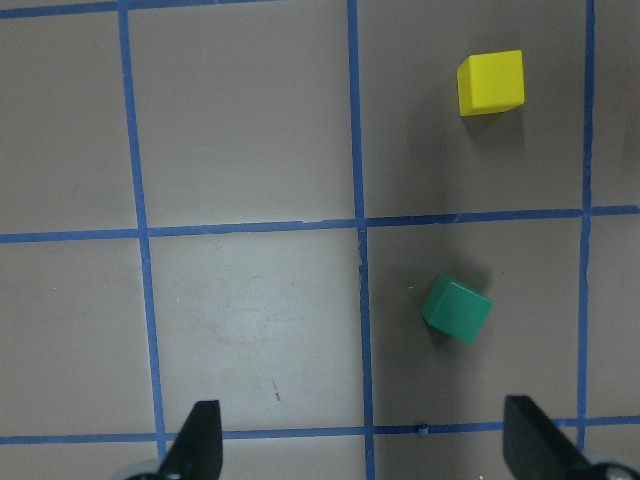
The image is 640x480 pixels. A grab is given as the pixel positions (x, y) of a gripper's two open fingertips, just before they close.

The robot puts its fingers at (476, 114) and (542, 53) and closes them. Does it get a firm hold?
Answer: No

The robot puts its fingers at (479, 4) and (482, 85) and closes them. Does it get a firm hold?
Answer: No

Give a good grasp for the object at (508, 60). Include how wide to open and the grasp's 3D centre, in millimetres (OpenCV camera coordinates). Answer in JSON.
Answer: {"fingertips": [[471, 43], [493, 130]], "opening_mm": 88, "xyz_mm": [159, -153, 464]}

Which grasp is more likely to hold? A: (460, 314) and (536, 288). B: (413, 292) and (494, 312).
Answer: B

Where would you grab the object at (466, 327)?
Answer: [[423, 284], [483, 327]]

